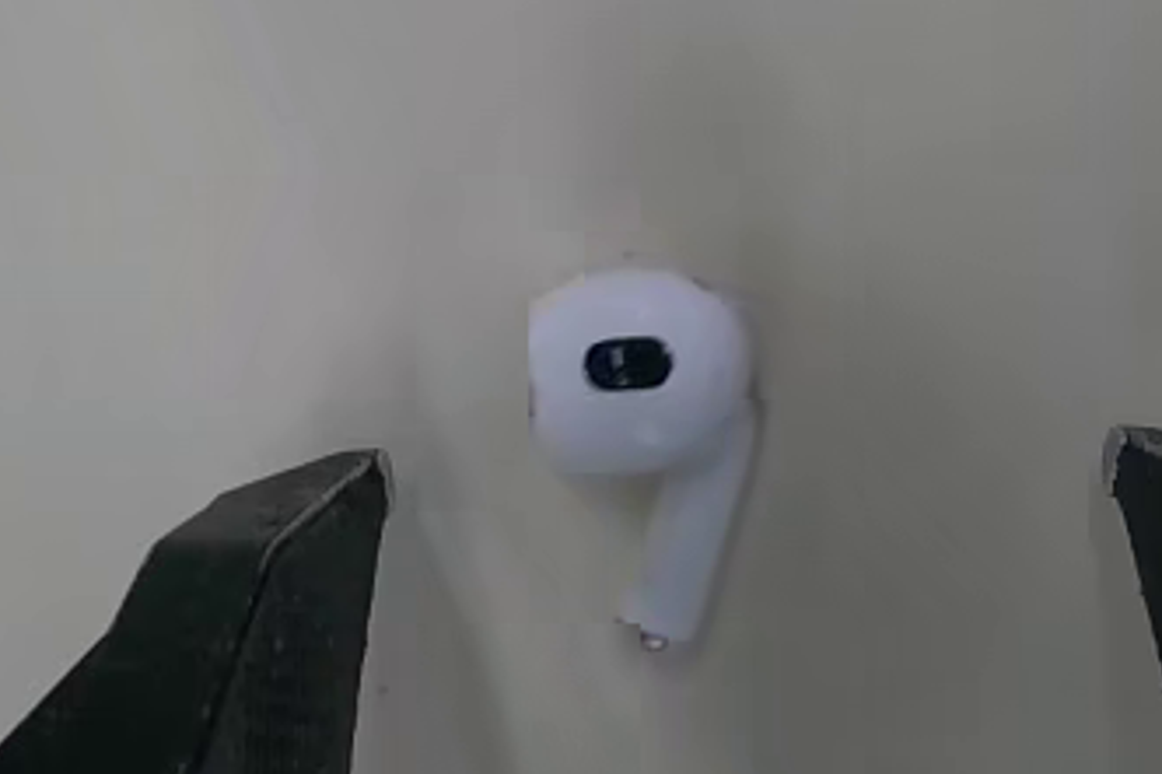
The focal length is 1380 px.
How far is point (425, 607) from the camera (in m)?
0.109
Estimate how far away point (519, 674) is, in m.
0.110
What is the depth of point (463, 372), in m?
0.105
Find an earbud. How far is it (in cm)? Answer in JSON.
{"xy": [635, 351], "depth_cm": 10.1}
